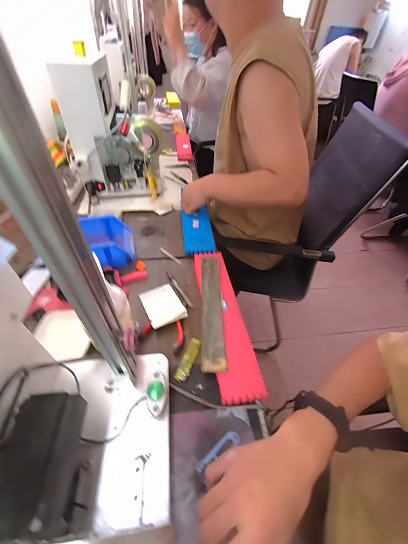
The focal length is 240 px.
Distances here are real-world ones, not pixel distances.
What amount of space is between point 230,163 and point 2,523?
2.479 ft

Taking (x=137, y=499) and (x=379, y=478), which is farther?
(x=379, y=478)

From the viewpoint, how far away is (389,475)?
0.352 meters

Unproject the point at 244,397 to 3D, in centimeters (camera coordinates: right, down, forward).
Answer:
(6.4, 19.8, 37.2)

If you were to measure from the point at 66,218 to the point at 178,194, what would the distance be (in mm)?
708

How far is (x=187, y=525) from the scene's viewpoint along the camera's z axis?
28.0 centimetres

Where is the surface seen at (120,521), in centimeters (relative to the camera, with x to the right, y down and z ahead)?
(-9.5, 28.2, 26.7)

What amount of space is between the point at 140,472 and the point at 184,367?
0.477 ft

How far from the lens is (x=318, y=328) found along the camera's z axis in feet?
5.153

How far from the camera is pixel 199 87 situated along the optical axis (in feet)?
3.883

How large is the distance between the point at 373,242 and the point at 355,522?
1.883 m

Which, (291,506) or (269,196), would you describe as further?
(269,196)

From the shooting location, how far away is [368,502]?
0.342 meters

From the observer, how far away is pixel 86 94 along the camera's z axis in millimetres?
592

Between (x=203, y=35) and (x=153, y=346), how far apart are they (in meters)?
1.474

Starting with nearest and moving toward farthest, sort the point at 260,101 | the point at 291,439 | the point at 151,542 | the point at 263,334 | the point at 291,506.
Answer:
the point at 151,542, the point at 291,506, the point at 291,439, the point at 260,101, the point at 263,334

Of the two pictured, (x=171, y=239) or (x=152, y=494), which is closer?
(x=152, y=494)

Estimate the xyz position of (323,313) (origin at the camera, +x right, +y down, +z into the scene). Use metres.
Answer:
(0.792, 0.275, 1.561)

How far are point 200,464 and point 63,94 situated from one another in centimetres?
81.9

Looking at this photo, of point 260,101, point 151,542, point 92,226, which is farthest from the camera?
point 92,226

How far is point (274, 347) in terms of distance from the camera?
1167 millimetres

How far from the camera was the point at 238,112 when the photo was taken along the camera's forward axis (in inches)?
22.11

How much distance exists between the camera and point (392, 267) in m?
1.552
